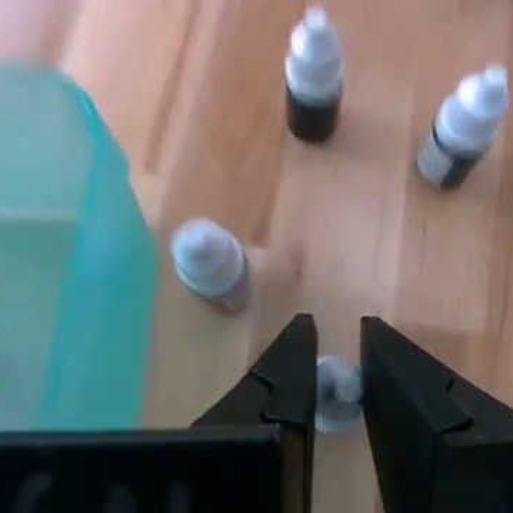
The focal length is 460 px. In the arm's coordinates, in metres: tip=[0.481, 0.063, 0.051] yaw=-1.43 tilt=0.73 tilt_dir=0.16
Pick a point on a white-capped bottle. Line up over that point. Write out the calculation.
White-capped bottle: at (209, 256)
Where the gripper would land: (341, 368)
Gap right in the picture ≈ -0.033 m
Gap up in the picture ≈ 0.020 m
Picture right, in the arm's axes = (cos(yaw), sin(yaw)) = (cos(-1.43), sin(-1.43)) = (0.140, -0.990)
Picture up, in the arm's axes = (-sin(yaw), cos(yaw)) = (0.990, 0.140)
Move = gap right * picture right + gap up * picture up = -0.033 * (0.140, -0.990) + 0.020 * (0.990, 0.140) = (0.015, 0.035) m
New position = tip + move = (0.481, 0.063) + (0.015, 0.035) = (0.496, 0.098) m
Length of the move = sqrt(0.015^2 + 0.035^2) = 0.038 m
Lined up already (within 0.02 m)? 0.038 >= 0.02, so no
